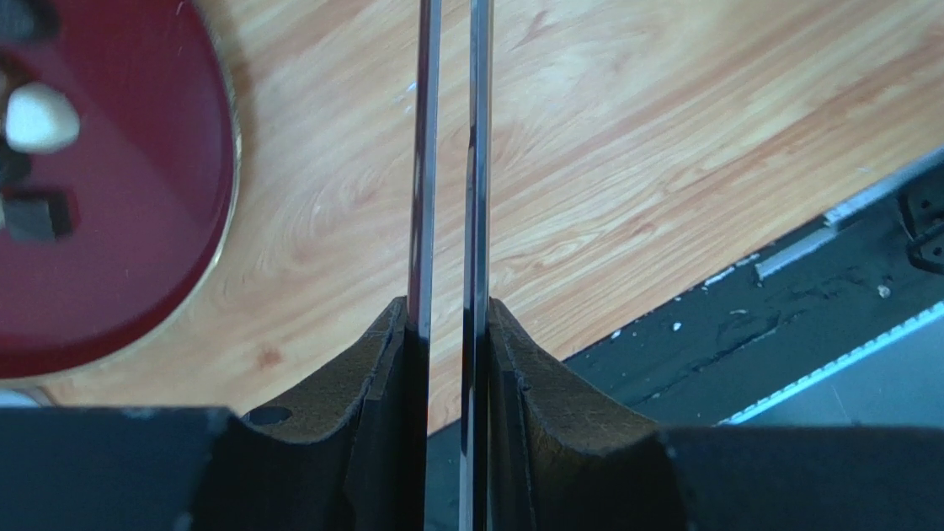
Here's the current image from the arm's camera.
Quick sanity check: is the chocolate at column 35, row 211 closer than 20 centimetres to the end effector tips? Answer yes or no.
no
